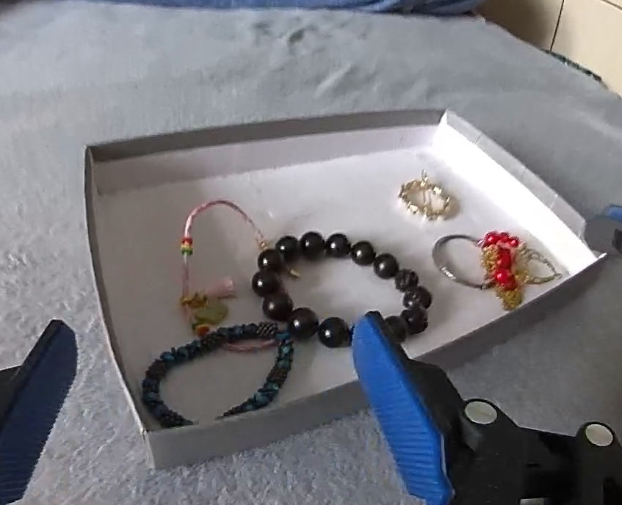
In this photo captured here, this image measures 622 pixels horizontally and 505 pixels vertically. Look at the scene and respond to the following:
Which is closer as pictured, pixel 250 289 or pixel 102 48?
pixel 250 289

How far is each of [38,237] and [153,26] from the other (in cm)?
47.8

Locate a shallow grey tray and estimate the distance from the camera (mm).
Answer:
(250, 440), 158 mm

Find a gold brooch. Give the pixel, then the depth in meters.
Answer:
(428, 199), 0.312 meters

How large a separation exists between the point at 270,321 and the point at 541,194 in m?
0.223

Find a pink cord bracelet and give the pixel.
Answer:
(210, 252)

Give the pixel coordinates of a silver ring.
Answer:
(456,260)

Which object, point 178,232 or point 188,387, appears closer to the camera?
point 188,387

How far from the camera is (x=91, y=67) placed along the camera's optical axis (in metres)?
0.424

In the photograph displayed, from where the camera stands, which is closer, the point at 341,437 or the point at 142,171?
the point at 341,437

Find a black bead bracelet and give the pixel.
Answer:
[338,285]

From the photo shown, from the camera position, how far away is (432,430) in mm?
77

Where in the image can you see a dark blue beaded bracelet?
[217, 373]

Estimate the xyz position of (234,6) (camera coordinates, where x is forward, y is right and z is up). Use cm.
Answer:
(80.7, -13.8, 49.5)

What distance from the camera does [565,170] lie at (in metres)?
0.422

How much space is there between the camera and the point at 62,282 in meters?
0.208

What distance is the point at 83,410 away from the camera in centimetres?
16.2

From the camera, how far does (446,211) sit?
0.309 m

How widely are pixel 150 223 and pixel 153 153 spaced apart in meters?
0.048

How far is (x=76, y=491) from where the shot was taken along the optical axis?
13.6cm

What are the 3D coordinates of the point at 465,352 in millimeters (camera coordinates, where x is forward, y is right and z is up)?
(200, 73, -47)

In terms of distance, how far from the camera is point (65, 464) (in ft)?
0.468

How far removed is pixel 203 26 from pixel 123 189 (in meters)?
0.429
